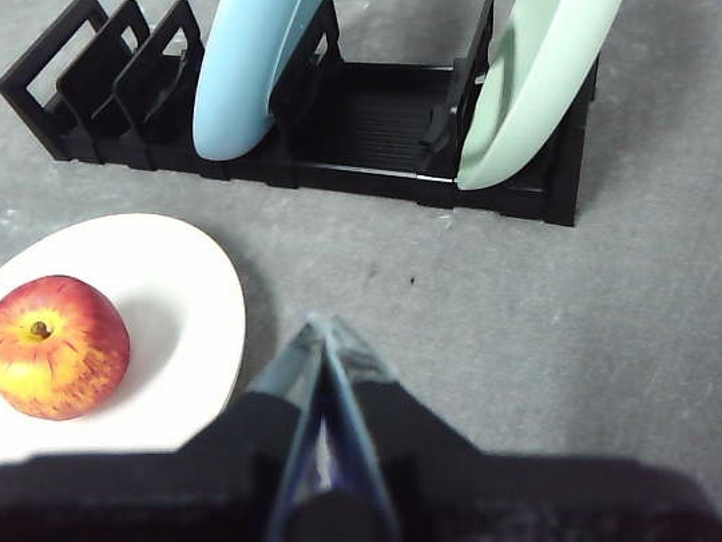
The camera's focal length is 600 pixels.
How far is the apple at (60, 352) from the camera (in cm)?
31.5
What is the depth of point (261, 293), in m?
0.37
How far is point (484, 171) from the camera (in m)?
0.28
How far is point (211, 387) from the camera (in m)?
0.32
